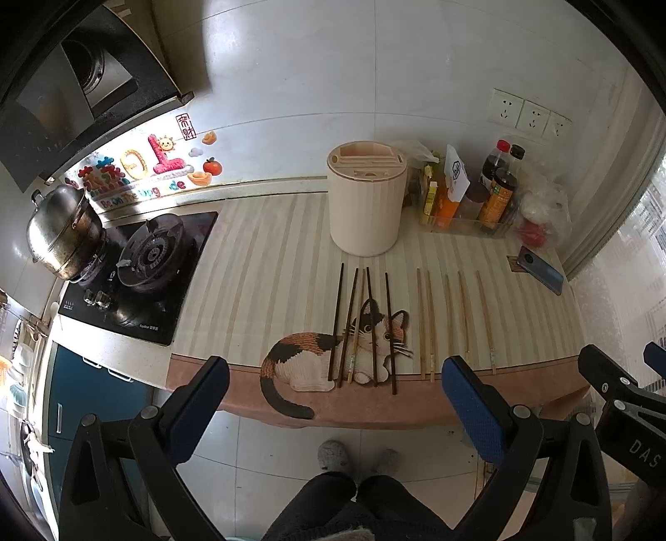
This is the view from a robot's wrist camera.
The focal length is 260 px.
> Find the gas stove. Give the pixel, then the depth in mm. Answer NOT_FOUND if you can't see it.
142,266, 521 mm
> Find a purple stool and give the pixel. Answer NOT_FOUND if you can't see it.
NOT_FOUND
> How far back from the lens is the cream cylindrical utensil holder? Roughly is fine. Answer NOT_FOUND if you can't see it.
around 406 mm
